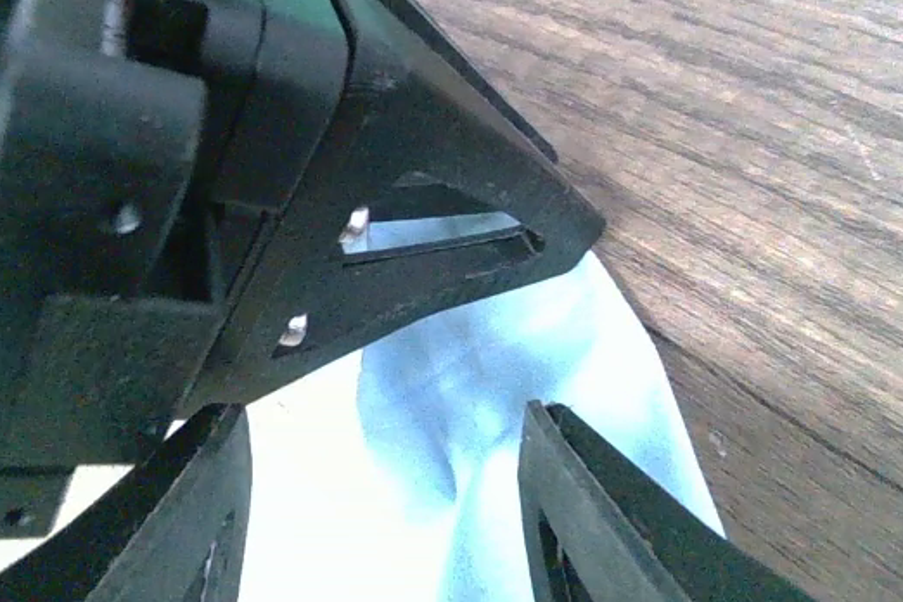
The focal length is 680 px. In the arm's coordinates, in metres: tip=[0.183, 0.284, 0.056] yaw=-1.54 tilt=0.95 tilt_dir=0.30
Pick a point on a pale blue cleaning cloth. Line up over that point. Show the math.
Pale blue cleaning cloth: pixel (386, 499)
Going straight down, the gripper lands at: (461, 472)
Offset right in the image ≈ -0.016 m
Offset up in the image ≈ -0.005 m
Image right, in the arm's axes = (cos(yaw), sin(yaw)) = (cos(-1.54), sin(-1.54)) = (0.031, -1.000)
Image up, in the arm's axes = (-sin(yaw), cos(yaw)) = (1.000, 0.031)
Move = offset right × image right + offset up × image up = -0.016 × (0.031, -1.000) + (-0.005) × (1.000, 0.031) = (-0.005, 0.016) m
New position = tip + move = (0.183, 0.284) + (-0.005, 0.016) = (0.178, 0.300) m
Distance to move = √((-0.005)² + 0.016²) = 0.017 m
Lined up before the move (within 0.02 m)? 0.017 < 0.02, so yes
